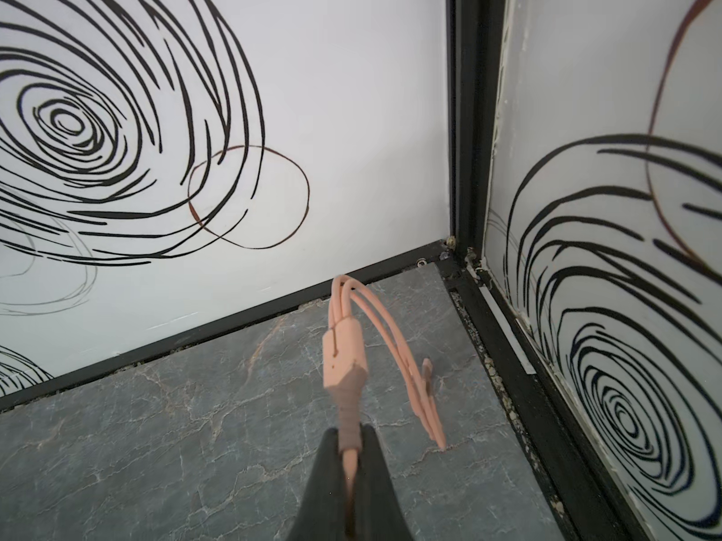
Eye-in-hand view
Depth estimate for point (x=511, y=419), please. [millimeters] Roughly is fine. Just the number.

267

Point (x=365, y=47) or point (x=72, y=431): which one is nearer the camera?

point (x=365, y=47)

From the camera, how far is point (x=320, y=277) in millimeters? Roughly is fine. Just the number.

396

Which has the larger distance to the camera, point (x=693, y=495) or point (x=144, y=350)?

point (x=144, y=350)

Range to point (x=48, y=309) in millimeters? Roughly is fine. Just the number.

351

